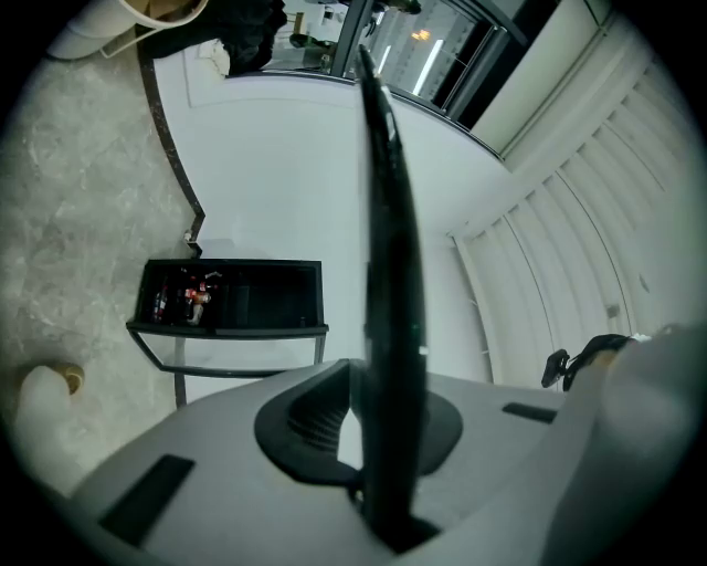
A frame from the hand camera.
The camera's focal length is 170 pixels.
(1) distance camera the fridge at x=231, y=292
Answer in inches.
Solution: By my estimate, the fridge at x=231, y=292 is 36.9 inches from the camera.
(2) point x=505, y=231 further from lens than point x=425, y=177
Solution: yes
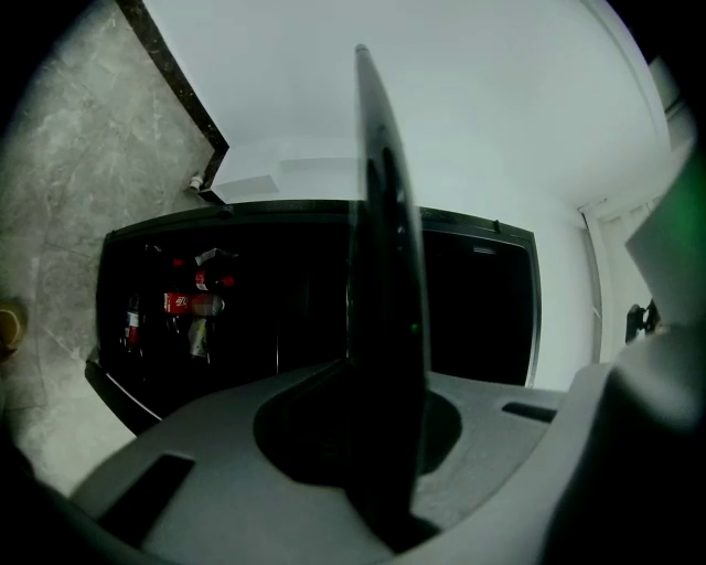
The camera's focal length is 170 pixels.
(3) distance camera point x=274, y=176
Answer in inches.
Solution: By my estimate, point x=274, y=176 is 23.4 inches from the camera.
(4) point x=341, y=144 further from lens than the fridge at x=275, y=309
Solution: yes
